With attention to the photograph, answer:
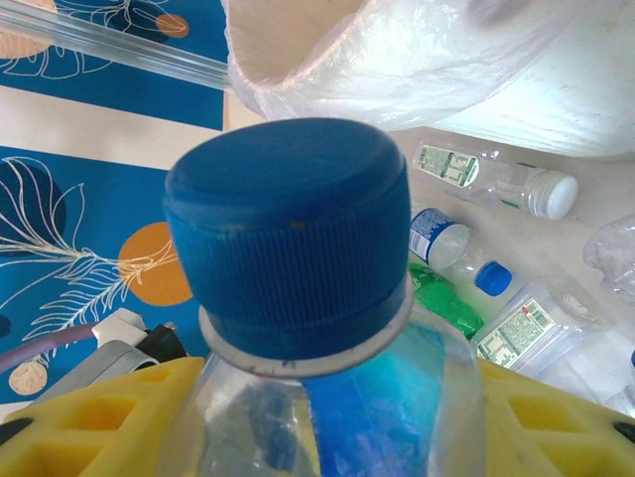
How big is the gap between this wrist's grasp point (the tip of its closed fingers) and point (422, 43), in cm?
10.7

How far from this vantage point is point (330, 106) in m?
0.166

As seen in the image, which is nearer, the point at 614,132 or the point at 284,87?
the point at 284,87

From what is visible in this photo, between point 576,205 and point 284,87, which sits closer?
point 284,87

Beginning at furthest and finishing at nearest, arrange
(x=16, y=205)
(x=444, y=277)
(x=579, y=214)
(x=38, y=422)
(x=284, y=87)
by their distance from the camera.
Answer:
1. (x=16, y=205)
2. (x=444, y=277)
3. (x=579, y=214)
4. (x=284, y=87)
5. (x=38, y=422)

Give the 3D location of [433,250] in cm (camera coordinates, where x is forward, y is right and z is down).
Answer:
(40.5, 12.2, 1.3)

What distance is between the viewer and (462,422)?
0.066 meters

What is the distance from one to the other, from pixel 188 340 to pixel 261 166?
2.444 feet

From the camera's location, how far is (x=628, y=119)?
8.71 inches

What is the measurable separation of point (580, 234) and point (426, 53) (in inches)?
11.37

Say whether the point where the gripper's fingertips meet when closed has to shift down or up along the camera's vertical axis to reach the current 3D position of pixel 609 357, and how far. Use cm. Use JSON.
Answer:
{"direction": "down", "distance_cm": 6.1}

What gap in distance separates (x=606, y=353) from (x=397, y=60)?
0.315m

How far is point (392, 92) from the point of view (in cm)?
14.9

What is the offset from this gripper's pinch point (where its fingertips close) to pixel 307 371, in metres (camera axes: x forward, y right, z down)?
(-0.030, -0.003, -0.012)

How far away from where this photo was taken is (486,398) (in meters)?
0.071

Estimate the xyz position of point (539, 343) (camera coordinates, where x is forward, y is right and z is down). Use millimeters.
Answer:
(300, 174, 81)

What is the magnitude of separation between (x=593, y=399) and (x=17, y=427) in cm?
39.0

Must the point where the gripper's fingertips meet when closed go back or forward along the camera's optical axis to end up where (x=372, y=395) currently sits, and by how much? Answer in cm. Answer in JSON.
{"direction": "back", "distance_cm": 2.9}

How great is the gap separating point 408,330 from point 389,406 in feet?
0.051

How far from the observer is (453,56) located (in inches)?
5.22

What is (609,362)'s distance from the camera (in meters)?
0.309

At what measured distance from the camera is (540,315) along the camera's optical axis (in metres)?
0.302

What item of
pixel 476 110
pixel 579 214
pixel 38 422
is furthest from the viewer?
pixel 579 214

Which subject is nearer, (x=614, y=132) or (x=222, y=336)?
(x=222, y=336)

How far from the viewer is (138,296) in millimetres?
710

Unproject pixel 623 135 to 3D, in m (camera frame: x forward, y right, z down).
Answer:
(0.243, 0.194, -0.065)
